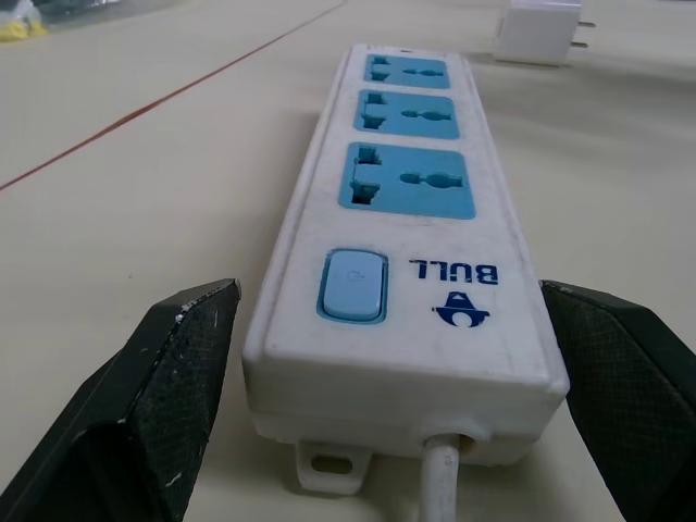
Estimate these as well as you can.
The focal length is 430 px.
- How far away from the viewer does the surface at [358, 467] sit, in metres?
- The depth is 0.083 m.
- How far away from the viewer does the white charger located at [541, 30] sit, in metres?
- The depth is 0.277 m.
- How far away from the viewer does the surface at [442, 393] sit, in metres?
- The depth is 0.072 m.
